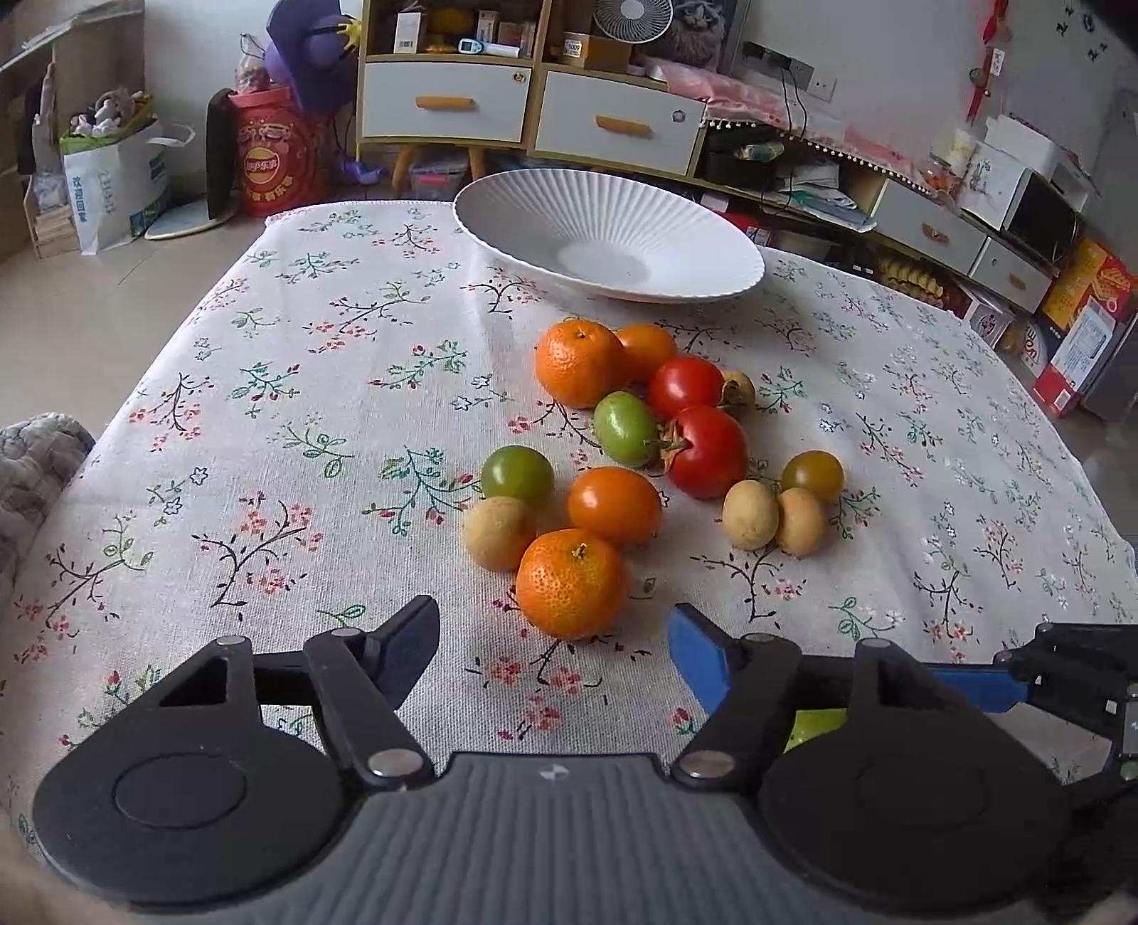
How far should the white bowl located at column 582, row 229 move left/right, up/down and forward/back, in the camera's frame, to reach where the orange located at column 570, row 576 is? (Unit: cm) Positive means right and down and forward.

[-1.7, 21.9, -20.5]

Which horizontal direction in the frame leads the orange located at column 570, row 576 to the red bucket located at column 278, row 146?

left

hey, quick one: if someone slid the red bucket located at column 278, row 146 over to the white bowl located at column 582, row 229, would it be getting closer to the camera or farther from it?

closer

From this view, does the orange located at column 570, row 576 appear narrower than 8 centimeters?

Yes

